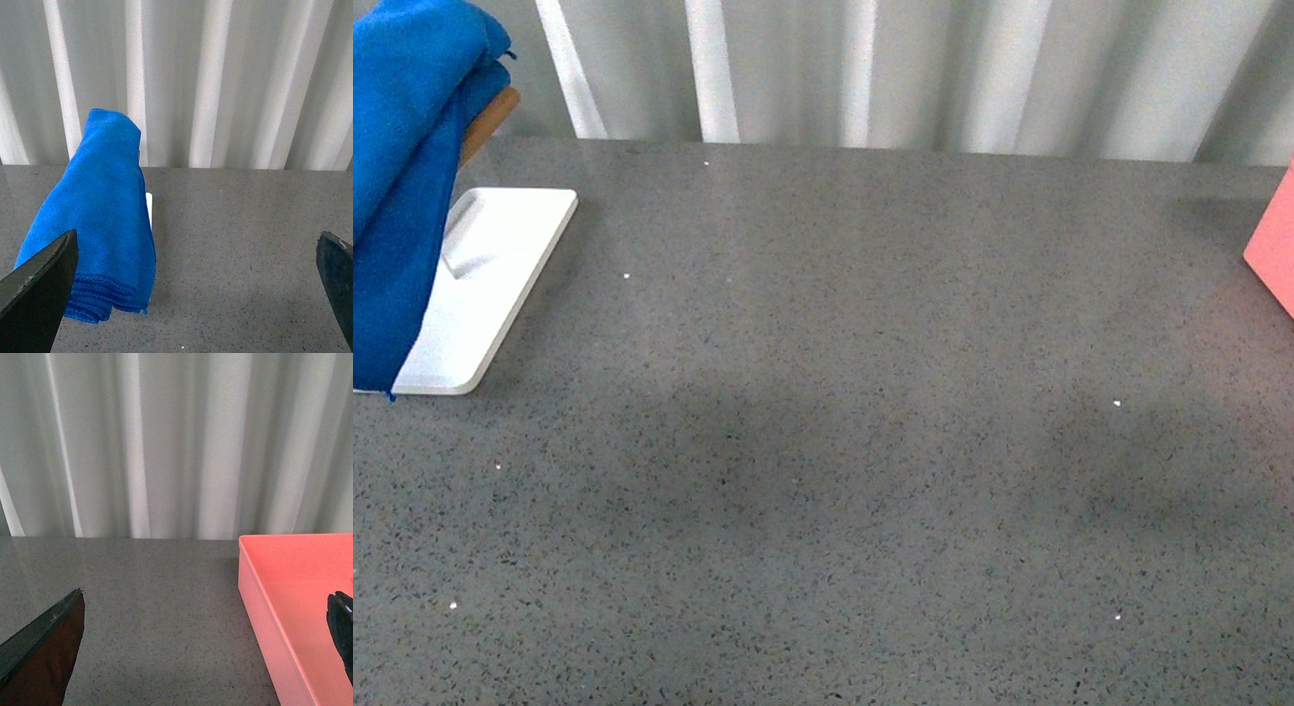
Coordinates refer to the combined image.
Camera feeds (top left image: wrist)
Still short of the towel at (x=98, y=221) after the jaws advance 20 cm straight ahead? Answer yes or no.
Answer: no
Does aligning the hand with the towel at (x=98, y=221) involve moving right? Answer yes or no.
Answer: no
